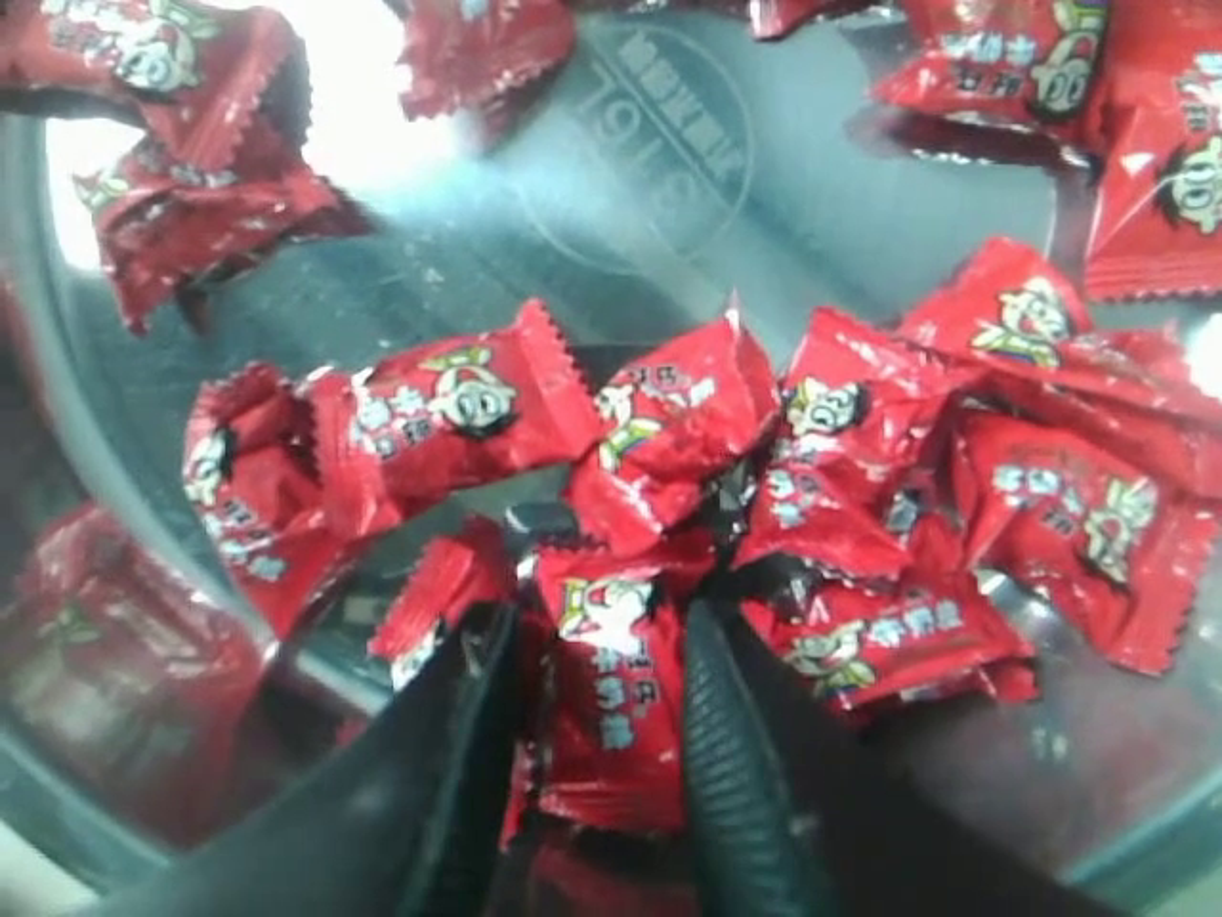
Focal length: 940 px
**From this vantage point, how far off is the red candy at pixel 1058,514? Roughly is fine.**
About 13 centimeters from the camera.

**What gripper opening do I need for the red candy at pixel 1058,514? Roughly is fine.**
Approximately 2 centimeters.

